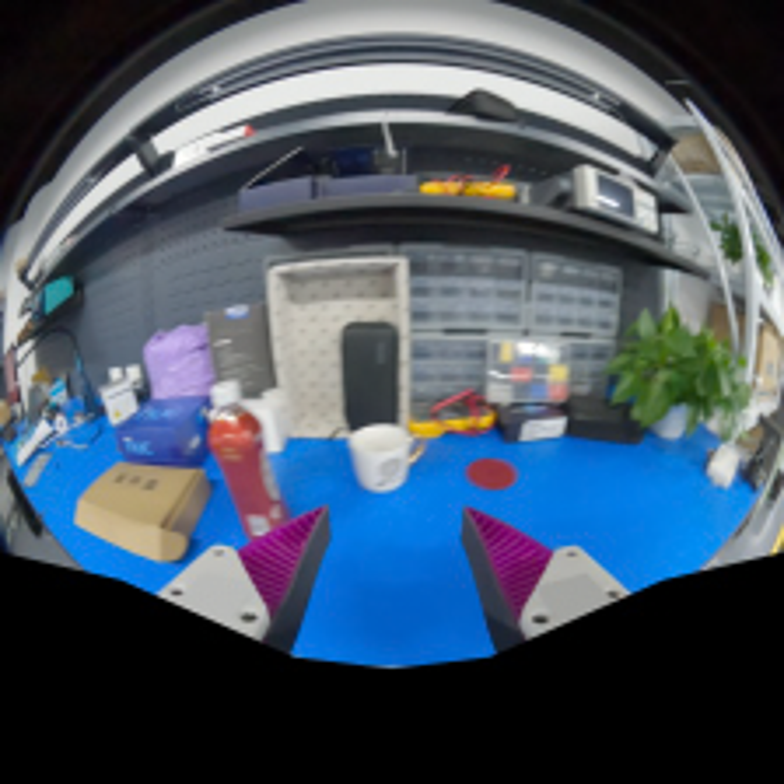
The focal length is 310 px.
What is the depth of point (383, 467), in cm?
43.7
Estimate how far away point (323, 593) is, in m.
0.289
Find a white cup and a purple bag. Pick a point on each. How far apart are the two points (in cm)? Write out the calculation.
White cup: pixel (383, 456), depth ≈ 42.6 cm
Purple bag: pixel (176, 362), depth ≈ 57.2 cm
Gap in the image plane ≈ 51.1 cm
Depth gap = 57.2 - 42.6 = 14.6 cm
Straight-line distance = sqrt(gap in the image plane^2 + depth gap^2) = sqrt(51.1^2 + 14.6^2) = 53.1 cm
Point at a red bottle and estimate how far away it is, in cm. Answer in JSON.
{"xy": [239, 460], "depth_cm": 29.6}
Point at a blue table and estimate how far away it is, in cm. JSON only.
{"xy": [421, 561], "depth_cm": 33.6}
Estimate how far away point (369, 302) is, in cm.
59.6
